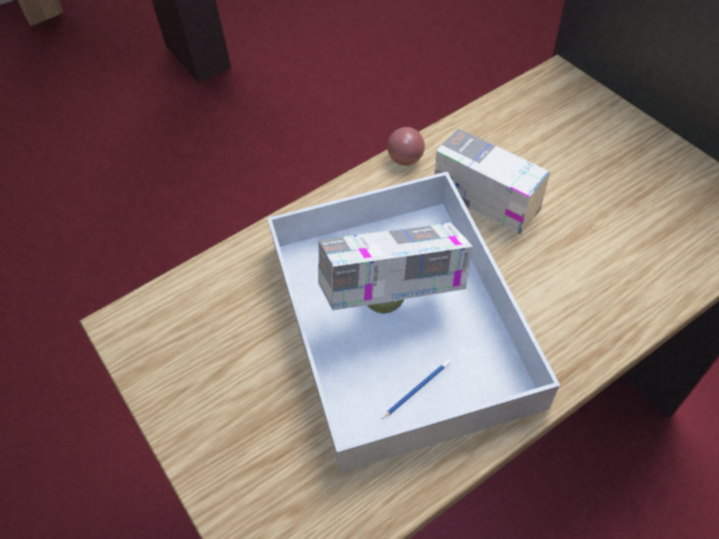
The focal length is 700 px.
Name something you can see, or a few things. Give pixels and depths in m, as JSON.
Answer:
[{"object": "ball", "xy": [406, 147], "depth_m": 1.201}, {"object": "pen", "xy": [416, 388], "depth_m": 0.986}, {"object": "box", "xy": [492, 180], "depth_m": 1.102}]

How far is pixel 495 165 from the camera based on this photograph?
1116 mm

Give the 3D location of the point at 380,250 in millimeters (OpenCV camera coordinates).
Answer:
(28, -25, 949)

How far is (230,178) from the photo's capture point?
7.442ft

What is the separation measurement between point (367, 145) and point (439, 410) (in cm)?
148.6

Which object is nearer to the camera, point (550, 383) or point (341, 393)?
point (550, 383)

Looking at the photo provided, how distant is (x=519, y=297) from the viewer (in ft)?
3.54

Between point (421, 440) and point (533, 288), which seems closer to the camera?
point (421, 440)

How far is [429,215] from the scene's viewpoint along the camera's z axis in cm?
117.9

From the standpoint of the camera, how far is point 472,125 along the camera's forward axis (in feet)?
4.28

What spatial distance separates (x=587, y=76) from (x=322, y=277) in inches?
29.32

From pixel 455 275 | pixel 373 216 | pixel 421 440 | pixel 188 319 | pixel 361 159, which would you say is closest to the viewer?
pixel 421 440

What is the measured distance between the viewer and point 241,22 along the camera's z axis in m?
2.76

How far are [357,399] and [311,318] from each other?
154 mm

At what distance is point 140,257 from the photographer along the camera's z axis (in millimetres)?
2092

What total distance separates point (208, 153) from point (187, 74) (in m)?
0.44

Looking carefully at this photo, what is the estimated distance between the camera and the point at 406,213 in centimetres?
118.3

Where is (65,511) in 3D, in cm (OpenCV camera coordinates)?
(-70.3, 58.0, 165.1)
